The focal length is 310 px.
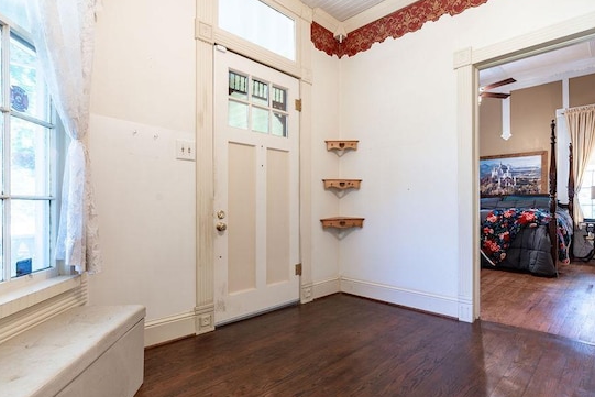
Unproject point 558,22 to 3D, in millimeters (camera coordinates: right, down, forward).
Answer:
(1767, -1190, 2123)

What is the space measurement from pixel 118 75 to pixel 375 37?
2355 mm

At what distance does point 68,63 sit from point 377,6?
2720 millimetres

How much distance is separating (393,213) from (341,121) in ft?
3.81

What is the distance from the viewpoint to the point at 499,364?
1754 mm

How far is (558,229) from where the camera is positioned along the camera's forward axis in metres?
4.20

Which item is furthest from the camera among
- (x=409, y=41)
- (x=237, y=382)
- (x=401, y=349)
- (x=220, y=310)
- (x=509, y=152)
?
(x=509, y=152)

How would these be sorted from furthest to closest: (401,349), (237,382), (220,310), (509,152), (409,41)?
(509,152)
(409,41)
(220,310)
(401,349)
(237,382)

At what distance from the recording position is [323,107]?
3230mm

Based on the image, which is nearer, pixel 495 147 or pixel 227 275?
pixel 227 275

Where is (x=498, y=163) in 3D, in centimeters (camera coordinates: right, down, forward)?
(398, -69, 614)

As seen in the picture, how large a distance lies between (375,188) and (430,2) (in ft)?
5.48

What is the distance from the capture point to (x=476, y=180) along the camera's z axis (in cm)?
249

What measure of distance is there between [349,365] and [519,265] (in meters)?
3.47

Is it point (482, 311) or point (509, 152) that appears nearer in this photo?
point (482, 311)

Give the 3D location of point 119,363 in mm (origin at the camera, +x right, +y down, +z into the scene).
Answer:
(-777, 722, 1358)

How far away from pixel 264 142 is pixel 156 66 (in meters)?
0.96

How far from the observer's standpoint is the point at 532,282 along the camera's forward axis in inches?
142

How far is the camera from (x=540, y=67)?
212 inches

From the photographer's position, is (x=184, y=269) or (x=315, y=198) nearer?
(x=184, y=269)

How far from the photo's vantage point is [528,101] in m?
5.84

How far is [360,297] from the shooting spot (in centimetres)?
312

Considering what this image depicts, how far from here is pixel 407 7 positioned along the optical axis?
2.86m
